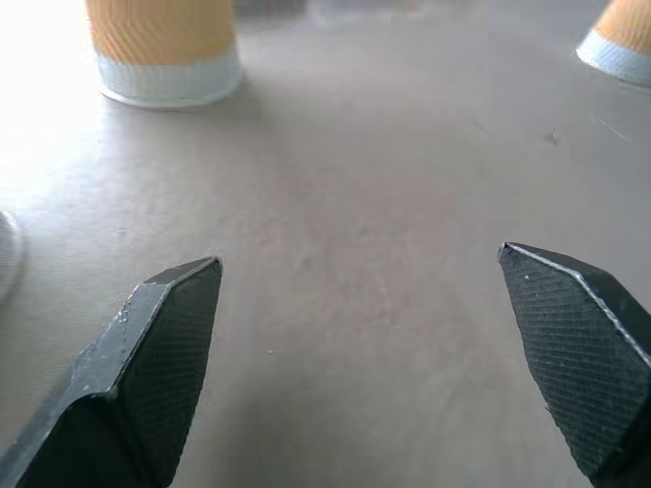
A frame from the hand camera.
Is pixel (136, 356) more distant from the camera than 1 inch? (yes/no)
yes
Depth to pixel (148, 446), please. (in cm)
The depth of pixel (148, 446) is 6.3 centimetres.
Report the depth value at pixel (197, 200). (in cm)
The range from the camera to pixel (197, 200) is 15.0 centimetres.
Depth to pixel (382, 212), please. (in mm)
Pixel (382, 212) sits 159 millimetres from the camera.
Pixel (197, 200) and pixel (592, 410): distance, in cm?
Measured in 3D, the distance from pixel (197, 200) to pixel (592, 410) is 13.3 centimetres.
